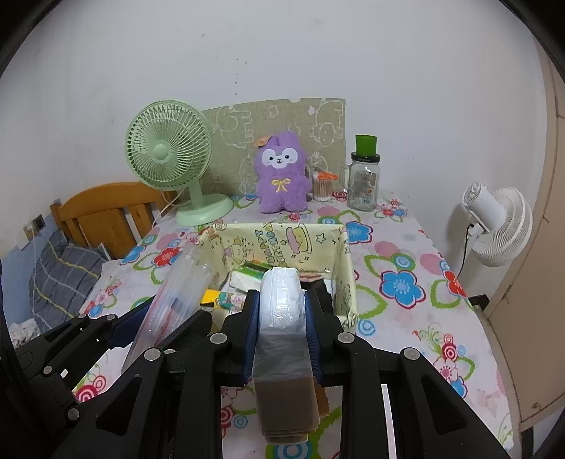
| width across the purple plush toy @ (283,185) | 123 mm |
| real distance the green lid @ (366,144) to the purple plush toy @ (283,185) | 221 mm |
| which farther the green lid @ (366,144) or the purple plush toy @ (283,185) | the purple plush toy |
